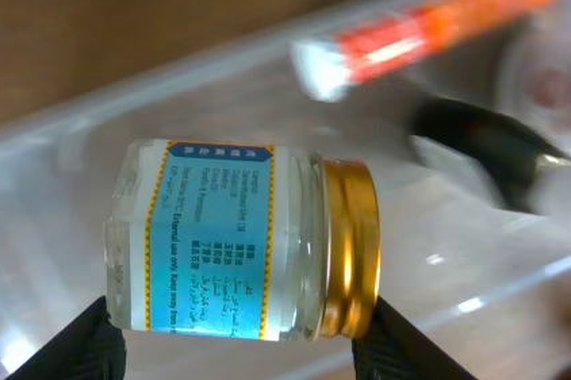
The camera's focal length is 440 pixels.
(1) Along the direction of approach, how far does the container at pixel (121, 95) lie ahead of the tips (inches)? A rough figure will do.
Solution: 6 in
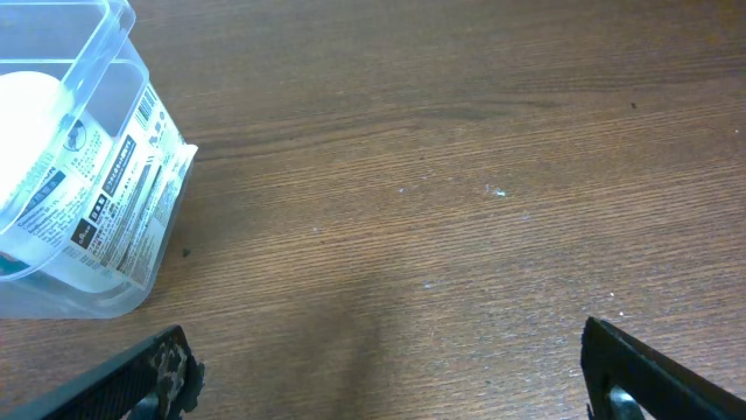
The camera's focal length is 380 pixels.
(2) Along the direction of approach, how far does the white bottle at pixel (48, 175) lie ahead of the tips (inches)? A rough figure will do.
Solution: 2 in
